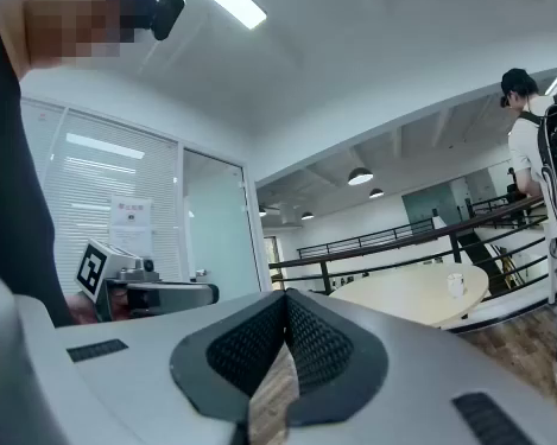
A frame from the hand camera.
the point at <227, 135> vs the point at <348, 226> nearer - the point at <227, 135>
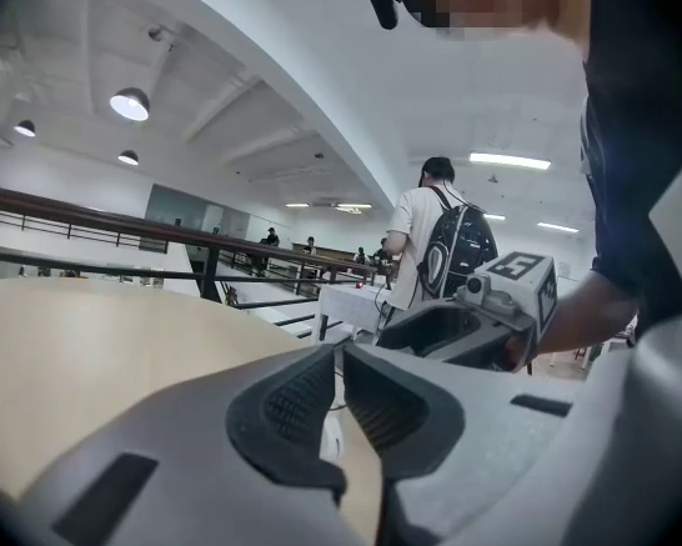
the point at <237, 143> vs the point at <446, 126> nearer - the point at <446, 126>
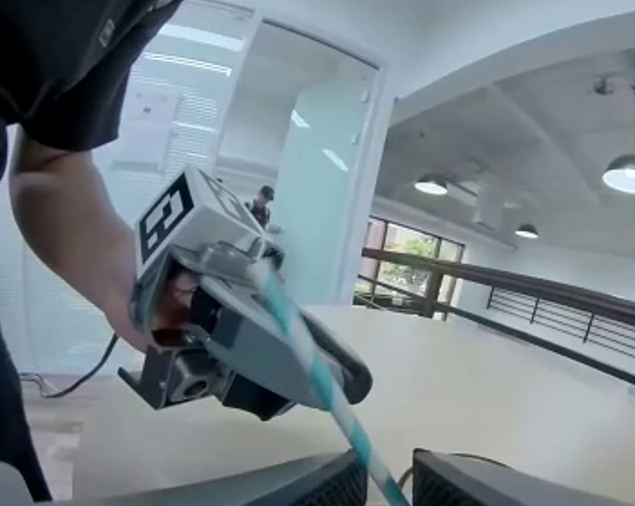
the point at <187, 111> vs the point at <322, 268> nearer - the point at <187, 111>
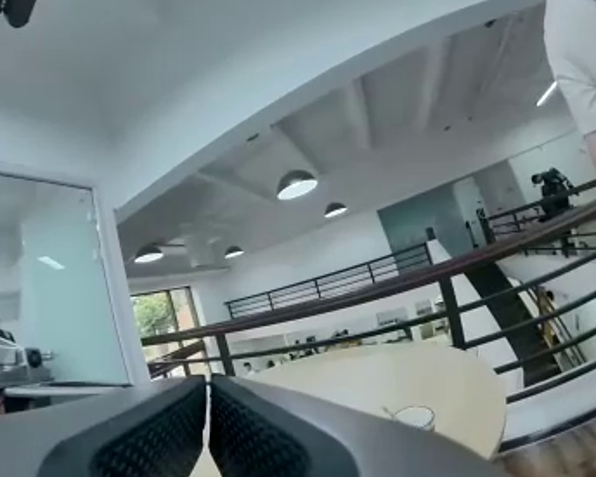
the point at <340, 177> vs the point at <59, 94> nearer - the point at <59, 94>
